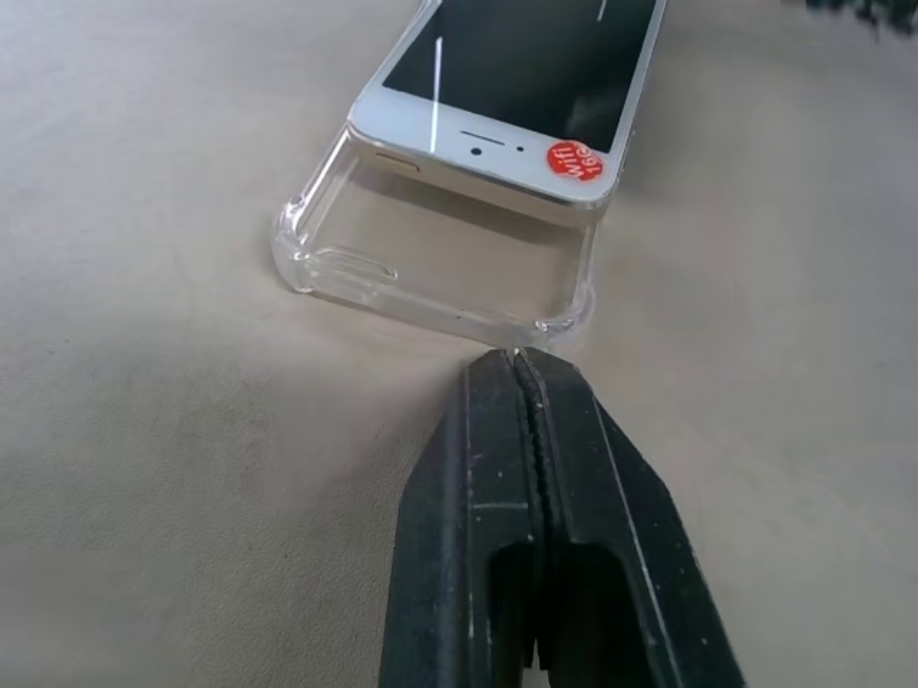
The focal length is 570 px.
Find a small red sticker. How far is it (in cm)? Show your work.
Location: (571, 161)
Opposite edges: (548, 153), (602, 167)
Size in the image = √((602 - 548)² + (167 - 153)²) = 56 px
Actual size ≈ 1.0 cm
Depth = focal length · actual size / size in the image = 570 · 1.0 / 56 = 10.2 cm
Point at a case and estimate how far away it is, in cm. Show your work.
Location: (383, 242)
Opposite edges: (291, 199), (590, 312)
Size in the image = √((590 - 291)² + (312 - 199)²) = 320 px
Actual size ≈ 6.2 cm
Depth = focal length · actual size / size in the image = 570 · 6.2 / 320 = 11.0 cm
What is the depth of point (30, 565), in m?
0.075
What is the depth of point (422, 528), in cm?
6.5
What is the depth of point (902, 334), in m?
0.116
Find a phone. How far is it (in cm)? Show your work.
Location: (502, 101)
Opposite edges: (391, 52), (633, 117)
Size in the image = √((633 - 391)² + (117 - 52)²) = 251 px
Actual size ≈ 5.3 cm
Depth = focal length · actual size / size in the image = 570 · 5.3 / 251 = 12.0 cm
